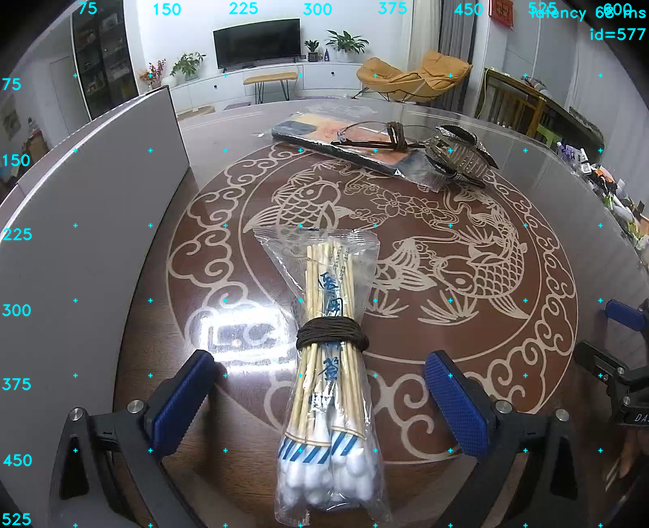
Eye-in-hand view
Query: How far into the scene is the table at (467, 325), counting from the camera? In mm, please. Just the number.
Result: 123
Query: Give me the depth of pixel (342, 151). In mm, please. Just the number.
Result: 220
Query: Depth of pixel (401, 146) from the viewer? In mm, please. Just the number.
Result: 216
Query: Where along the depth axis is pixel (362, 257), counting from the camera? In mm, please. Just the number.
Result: 140
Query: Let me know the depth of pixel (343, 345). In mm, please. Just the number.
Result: 92
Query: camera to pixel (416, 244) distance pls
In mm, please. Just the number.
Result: 159
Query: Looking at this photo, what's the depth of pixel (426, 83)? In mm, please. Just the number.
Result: 1220
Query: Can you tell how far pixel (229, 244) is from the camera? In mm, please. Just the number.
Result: 160
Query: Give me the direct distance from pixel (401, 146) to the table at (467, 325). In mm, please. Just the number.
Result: 185
